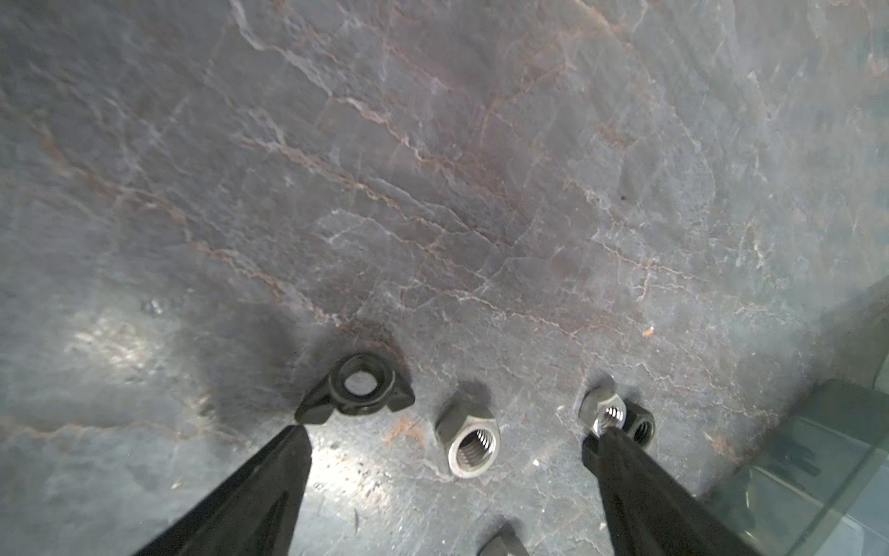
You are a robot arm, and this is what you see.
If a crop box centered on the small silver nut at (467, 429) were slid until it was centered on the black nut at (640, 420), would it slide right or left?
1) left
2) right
2
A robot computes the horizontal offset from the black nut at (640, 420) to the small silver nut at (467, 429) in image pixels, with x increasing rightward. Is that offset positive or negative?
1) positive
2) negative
2
